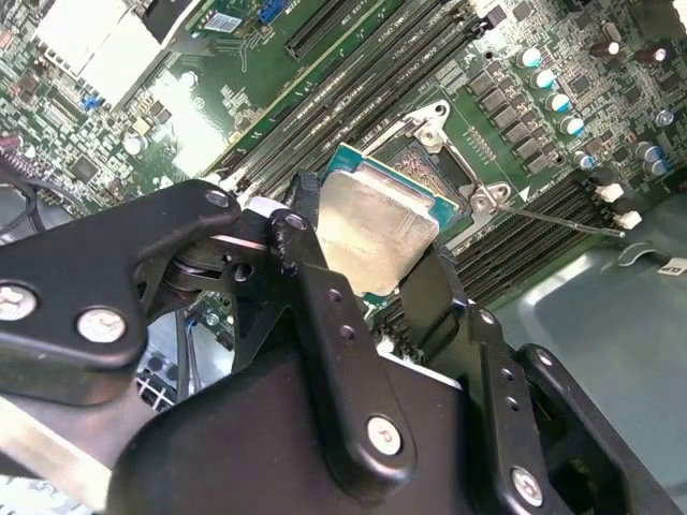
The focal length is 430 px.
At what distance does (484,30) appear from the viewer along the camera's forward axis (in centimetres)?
18.2

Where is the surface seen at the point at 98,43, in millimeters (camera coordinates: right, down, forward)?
(-111, -97, 192)

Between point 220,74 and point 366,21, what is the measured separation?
0.250 ft

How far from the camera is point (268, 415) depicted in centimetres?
6.4

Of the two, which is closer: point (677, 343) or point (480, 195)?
point (677, 343)

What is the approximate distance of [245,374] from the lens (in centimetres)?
6.9

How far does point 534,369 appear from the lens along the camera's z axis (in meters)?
0.107

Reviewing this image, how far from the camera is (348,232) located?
0.470ft

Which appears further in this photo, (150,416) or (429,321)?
(429,321)

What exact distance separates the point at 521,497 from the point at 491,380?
2.7cm

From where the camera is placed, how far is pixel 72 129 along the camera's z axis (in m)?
0.217

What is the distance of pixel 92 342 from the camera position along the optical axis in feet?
0.186

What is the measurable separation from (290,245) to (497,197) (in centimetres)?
16.0

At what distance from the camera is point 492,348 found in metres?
0.101

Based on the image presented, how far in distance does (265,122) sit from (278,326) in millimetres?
128

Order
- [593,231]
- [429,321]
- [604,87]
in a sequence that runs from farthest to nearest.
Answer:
1. [593,231]
2. [604,87]
3. [429,321]

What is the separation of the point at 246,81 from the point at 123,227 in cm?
15.0

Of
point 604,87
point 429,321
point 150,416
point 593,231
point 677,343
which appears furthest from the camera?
point 593,231

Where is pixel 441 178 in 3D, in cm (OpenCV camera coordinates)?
(5.2, -4.0, 22.1)

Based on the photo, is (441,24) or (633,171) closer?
(441,24)

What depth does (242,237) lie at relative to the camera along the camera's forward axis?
0.338ft

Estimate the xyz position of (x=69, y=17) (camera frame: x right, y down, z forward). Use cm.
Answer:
(-12.1, -10.6, 18.7)

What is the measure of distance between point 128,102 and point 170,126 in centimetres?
2.2
